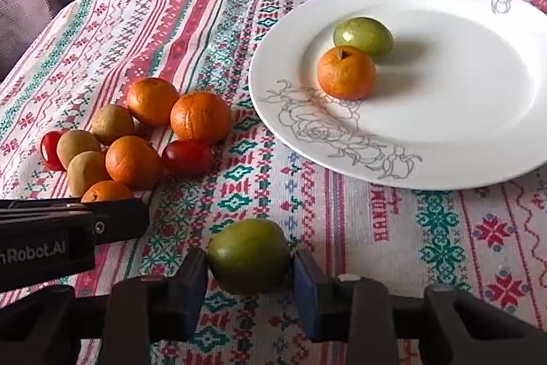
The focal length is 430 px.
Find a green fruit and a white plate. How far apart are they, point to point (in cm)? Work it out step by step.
Green fruit: pixel (249, 255), depth ≈ 13.7 cm
White plate: pixel (510, 117), depth ≈ 19.1 cm
Gap in the image plane ≈ 14.6 cm
Depth gap = 19.1 - 13.7 = 5.4 cm
Straight-line distance = √(gap in the image plane² + depth gap²) = √(14.6² + 5.4²) = 15.6 cm
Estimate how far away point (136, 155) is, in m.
0.21
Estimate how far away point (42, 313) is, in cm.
7.6
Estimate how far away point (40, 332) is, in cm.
6.8
